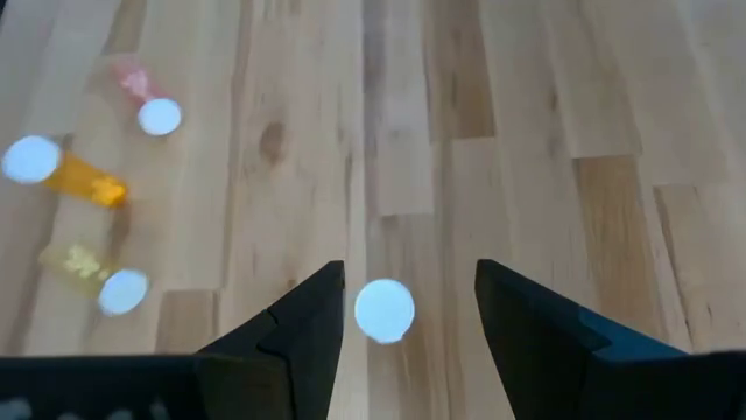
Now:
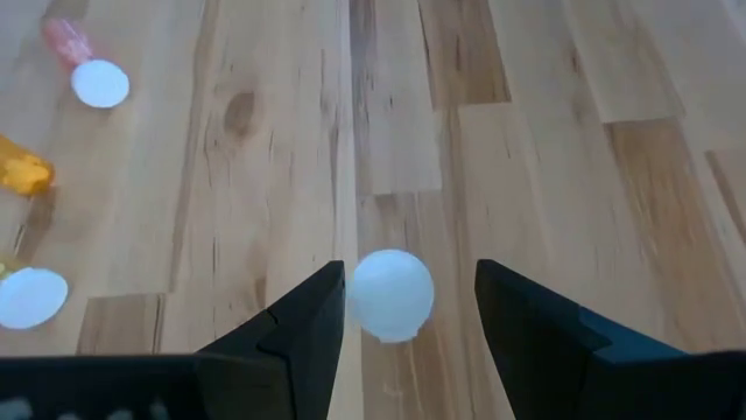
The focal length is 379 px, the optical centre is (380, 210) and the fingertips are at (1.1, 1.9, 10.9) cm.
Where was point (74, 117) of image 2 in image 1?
[138, 141]
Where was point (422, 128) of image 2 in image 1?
[420, 159]
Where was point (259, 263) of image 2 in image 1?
[290, 267]
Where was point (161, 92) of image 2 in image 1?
[206, 121]
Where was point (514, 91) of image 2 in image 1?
[500, 127]
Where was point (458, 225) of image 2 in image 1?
[445, 244]
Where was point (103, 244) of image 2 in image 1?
[170, 249]
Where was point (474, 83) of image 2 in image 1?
[467, 118]
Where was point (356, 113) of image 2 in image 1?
[366, 144]
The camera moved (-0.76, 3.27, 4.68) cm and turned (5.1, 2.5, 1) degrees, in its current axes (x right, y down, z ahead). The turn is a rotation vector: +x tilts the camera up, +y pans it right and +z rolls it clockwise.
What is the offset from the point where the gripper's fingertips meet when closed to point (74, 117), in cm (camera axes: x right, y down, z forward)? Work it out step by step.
Match in image 1: (138, 141)
Lens distortion: small
Corrected for the turn = (138, 141) rotated by (-5.1, -2.5, -1) degrees = (116, 178)
Parallax in y = 178 - 117 = 61 px
Pixels from centre = 178 - 210 = -32 px
Depth = (focal length * move down - pixels from centre * move ahead) / parallax = (379 * 3.27 - (-32) * 4.68) / 61 = (1239.33 - (-149.76)) / 61 = 1389.09 / 61 = 22.8 cm
Right of the camera ≈ -18.7 cm
Down from the camera ≈ -5.7 cm
Offset = (right, down, depth) - fingertips = (-18.7, -5.7, 22.8) - (1.1, 1.9, 10.9) = (-19.8, -7.6, 11.9) cm
Would the fingertips close on that exact spot? no
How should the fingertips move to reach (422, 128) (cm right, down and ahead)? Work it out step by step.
Match in image 1: (420, 159)
Lens distortion: small
Corrected for the turn = (420, 159) rotated by (-5.1, -2.5, -1) degrees = (402, 193)
Parallax in y = 193 - 128 = 65 px
Pixels from centre = 193 - 210 = -17 px
Depth = (focal length * move down - pixels from centre * move ahead) / parallax = (379 * 3.27 - (-17) * 4.68) / 65 = (1239.33 - (-79.56)) / 65 = 1318.89 / 65 = 20.3 cm
Right of the camera = (x - centre x) * depth / focal length = (422 - 380) * 20.3 / 379 = 2.2 cm
Down from the camera = (y - centre y) * depth / focal length = (128 - 210) * 20.3 / 379 = -4.4 cm
Offset = (right, down, depth) - fingertips = (2.2, -4.4, 20.3) - (1.1, 1.9, 10.9) = (1.1, -6.3, 9.4) cm
Would the fingertips close on that exact spot? no
